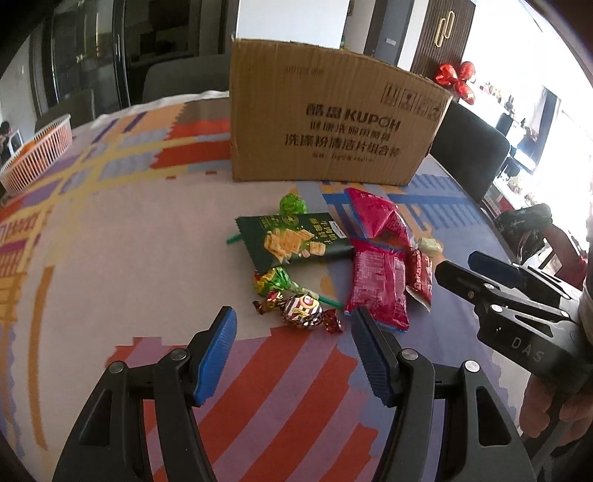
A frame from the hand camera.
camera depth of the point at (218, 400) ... 0.114 metres
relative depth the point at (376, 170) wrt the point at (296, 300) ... 0.102 metres
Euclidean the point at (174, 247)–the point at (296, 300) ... 0.114 metres
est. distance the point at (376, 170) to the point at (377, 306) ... 0.170 metres
